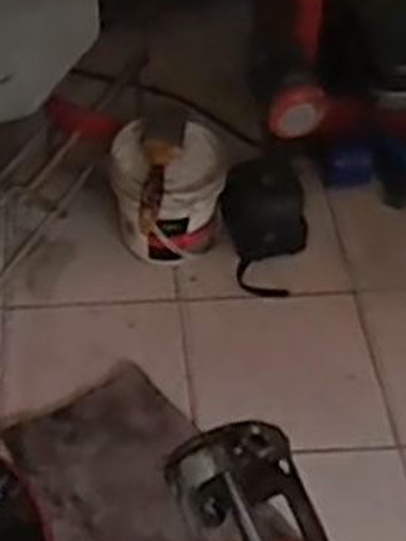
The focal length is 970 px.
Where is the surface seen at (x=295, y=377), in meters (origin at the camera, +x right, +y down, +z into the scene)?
(0.096, 0.111, 1.044)

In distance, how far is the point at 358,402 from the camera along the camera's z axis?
3.368 feet

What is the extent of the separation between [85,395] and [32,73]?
13.25 inches

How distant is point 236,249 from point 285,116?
8.26 inches

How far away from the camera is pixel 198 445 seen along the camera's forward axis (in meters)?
0.373

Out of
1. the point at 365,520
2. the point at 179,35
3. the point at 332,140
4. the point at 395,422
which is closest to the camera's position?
the point at 365,520

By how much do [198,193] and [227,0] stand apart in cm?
47.8

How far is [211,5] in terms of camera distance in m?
1.423

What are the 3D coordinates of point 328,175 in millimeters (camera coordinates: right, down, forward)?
(157, -120, 1236)

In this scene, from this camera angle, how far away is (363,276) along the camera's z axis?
113.6 centimetres

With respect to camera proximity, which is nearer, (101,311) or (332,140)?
(101,311)

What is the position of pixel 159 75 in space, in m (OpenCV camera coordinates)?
(-0.065, -0.296, 1.464)

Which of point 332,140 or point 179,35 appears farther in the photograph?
point 179,35

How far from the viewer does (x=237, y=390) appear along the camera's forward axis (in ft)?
3.371

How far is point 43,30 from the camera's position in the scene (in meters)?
0.951

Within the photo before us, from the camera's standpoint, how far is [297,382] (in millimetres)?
1038

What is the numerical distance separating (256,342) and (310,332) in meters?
0.061

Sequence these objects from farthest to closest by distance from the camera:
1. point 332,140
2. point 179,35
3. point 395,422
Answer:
point 179,35
point 332,140
point 395,422

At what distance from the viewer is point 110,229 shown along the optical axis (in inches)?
45.00

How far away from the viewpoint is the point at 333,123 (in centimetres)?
121.3

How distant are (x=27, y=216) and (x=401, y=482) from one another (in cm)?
47.1

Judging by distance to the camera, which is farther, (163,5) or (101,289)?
(163,5)

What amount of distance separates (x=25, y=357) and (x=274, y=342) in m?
0.269
